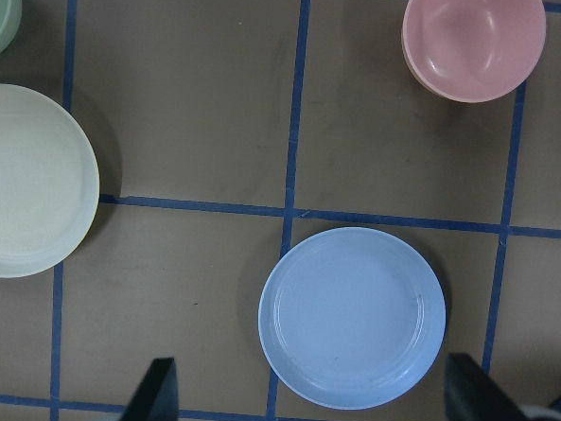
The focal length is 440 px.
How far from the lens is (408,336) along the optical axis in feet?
1.634

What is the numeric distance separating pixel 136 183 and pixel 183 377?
0.746 feet

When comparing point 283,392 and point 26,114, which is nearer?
point 26,114

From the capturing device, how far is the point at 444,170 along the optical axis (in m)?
0.486

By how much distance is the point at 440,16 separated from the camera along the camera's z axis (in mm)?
459

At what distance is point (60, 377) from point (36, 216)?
7.34 inches

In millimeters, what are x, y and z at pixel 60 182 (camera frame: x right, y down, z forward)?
(-239, -31, 474)

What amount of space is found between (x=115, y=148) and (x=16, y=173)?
4.36 inches

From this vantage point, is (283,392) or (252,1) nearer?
(252,1)

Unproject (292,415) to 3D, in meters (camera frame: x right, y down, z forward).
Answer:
(0.014, 0.237, 0.510)

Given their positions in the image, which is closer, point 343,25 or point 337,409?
point 343,25

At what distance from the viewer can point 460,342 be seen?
0.505 meters

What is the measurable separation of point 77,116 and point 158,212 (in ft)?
0.443

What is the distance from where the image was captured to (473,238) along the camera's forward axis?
0.494 metres

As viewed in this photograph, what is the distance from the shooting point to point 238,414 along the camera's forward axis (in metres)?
0.508

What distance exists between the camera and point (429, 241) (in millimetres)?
493

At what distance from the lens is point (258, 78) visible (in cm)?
47.4

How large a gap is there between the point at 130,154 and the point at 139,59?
103mm

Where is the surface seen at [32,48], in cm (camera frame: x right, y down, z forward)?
(-26.6, -17.4, 46.7)

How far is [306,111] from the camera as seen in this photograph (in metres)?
0.478

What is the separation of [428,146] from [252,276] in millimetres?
242
